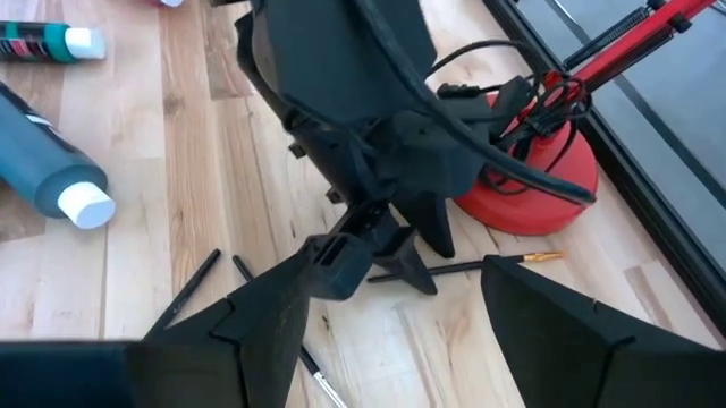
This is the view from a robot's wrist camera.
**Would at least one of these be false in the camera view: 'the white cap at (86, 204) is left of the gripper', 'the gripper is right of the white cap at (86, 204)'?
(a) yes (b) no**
(b) no

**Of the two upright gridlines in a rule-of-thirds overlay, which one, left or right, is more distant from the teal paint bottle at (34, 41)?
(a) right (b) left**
(a) right

